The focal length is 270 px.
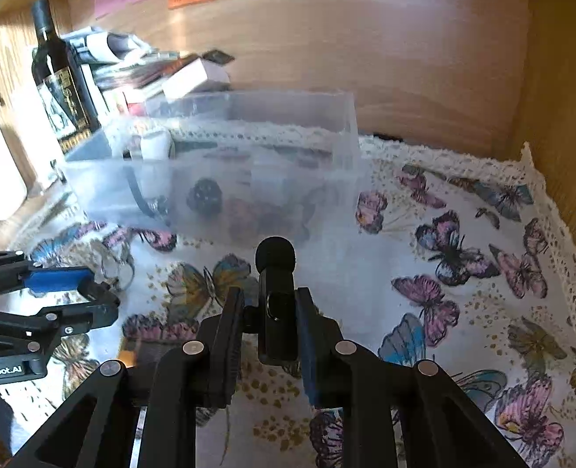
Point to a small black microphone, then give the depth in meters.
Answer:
(276, 291), 0.110 meters

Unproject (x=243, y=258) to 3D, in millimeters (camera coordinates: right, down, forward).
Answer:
(-32, 18, 192)

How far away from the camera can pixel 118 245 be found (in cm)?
20.1

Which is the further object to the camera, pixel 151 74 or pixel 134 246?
pixel 151 74

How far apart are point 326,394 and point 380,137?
1.044ft

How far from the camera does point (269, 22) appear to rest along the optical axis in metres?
0.280

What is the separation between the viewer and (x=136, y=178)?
167 mm

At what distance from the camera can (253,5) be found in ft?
0.866

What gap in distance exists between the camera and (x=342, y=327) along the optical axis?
0.154 meters

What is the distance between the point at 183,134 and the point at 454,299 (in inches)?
13.37

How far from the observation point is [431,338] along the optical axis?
0.144 m

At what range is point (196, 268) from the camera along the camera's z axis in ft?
0.608

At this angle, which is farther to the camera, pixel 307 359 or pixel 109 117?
pixel 109 117

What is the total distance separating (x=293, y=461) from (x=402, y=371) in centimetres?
8.1

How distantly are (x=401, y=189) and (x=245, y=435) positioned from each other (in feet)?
0.786

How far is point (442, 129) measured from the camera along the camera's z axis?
318mm

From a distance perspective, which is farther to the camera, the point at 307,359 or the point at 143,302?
the point at 143,302

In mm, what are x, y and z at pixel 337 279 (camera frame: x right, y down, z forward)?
(33, 31, 178)

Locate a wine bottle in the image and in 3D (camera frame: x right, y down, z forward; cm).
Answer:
(58, 80), at (-28.3, -19.4, 20.5)
